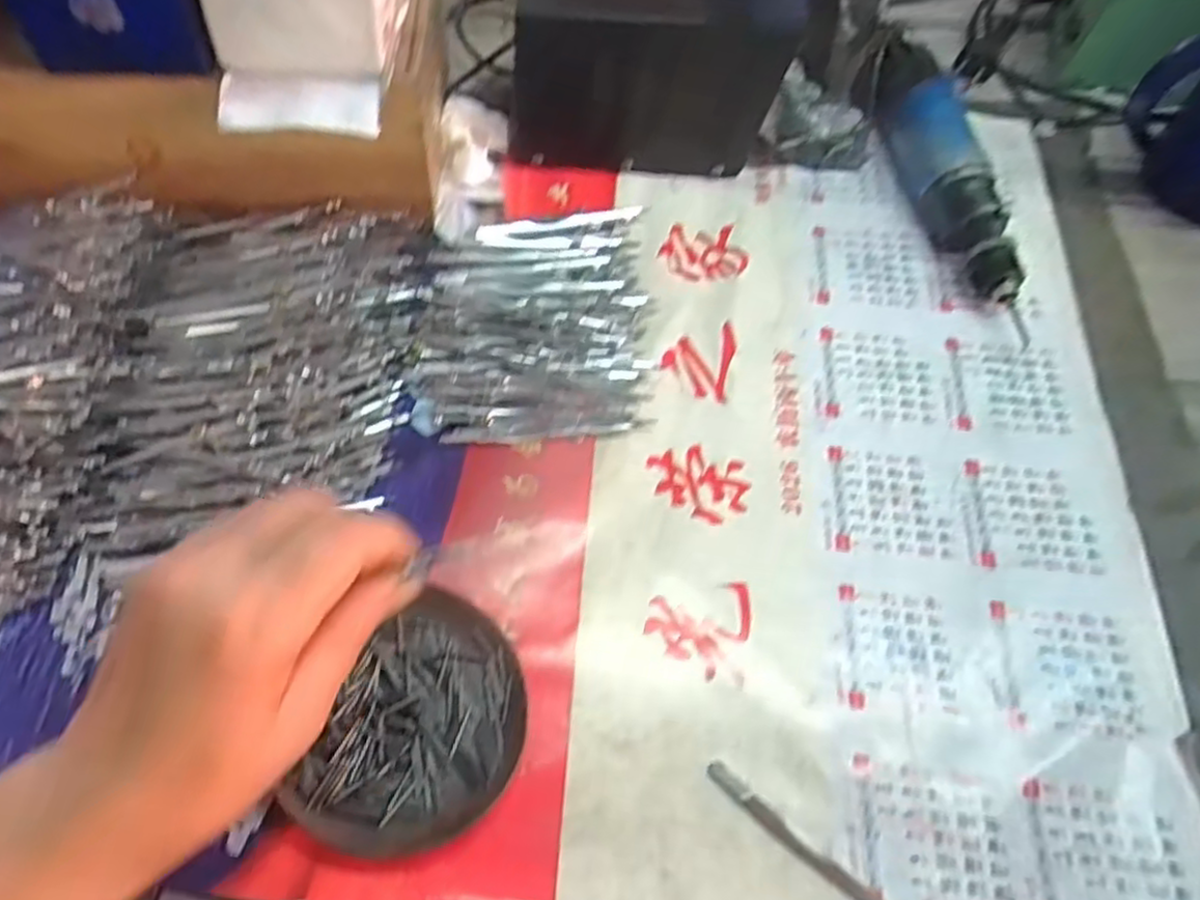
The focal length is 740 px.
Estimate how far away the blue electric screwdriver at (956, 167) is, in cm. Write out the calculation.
Edge pixels: (896, 29), (1024, 344)
Physical span across the view ≈ 20.9 cm
Span in the image = √((1024 − 896)² + (344 − 29)²) = 340 px
Distance from the camera = focal length × physical span / span in the image = 740 × 20.9 / 340 = 45.5 cm
